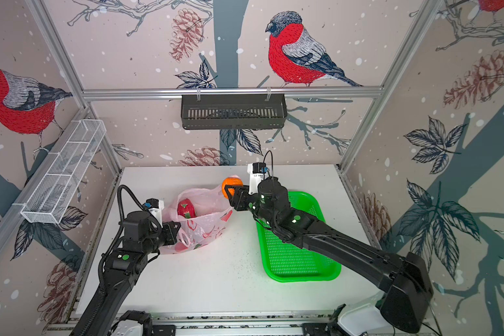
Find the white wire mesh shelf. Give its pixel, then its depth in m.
(51, 197), 0.729 m
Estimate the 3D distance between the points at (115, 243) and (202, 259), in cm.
40.3
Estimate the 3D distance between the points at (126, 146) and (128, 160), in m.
0.083
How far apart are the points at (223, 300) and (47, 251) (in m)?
0.616
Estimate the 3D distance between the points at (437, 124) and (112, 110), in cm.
118.5
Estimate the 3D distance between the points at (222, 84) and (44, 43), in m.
0.631
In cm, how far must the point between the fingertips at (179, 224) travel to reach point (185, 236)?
4.6
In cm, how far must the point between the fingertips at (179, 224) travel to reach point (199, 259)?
20.0
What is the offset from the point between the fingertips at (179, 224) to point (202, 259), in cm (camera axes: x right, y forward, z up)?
6.9, 11.8, -15.6
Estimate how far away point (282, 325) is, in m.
0.782
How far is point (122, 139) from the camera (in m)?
1.167
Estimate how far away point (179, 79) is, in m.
0.949
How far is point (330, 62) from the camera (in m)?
0.904
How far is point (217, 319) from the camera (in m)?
0.804
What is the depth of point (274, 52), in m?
0.889
